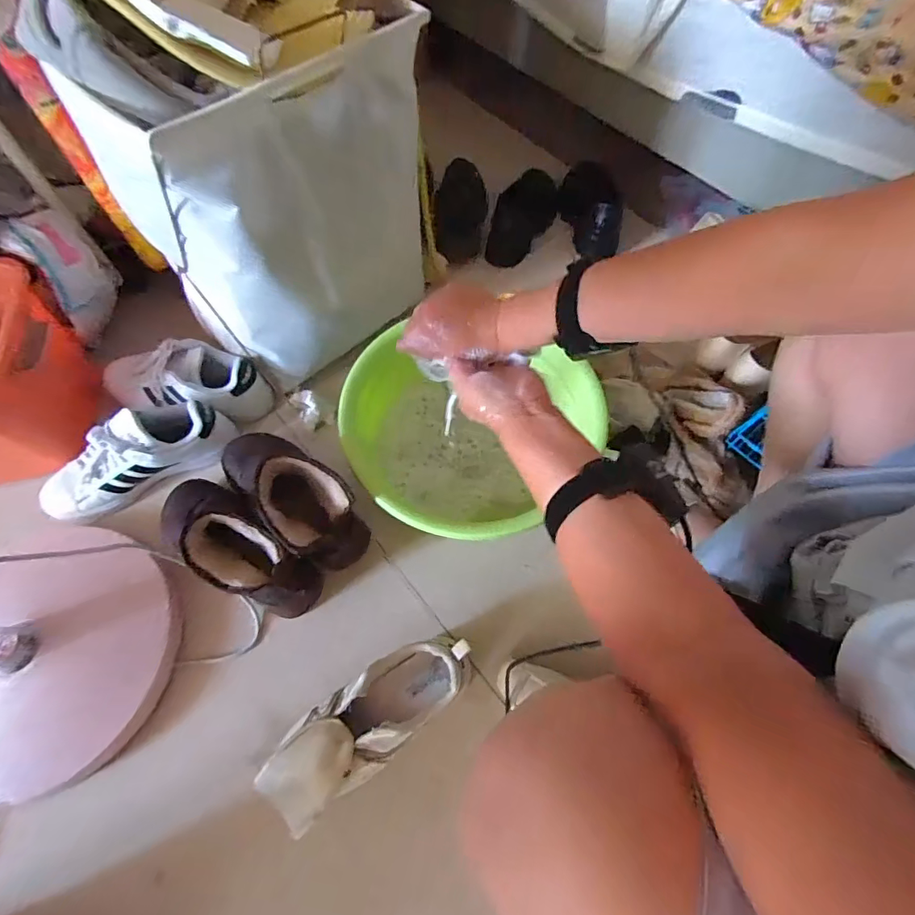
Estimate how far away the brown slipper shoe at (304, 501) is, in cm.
65.1
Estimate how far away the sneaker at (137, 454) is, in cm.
70.7
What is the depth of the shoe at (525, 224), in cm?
99.1
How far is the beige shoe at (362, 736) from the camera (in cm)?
55.4
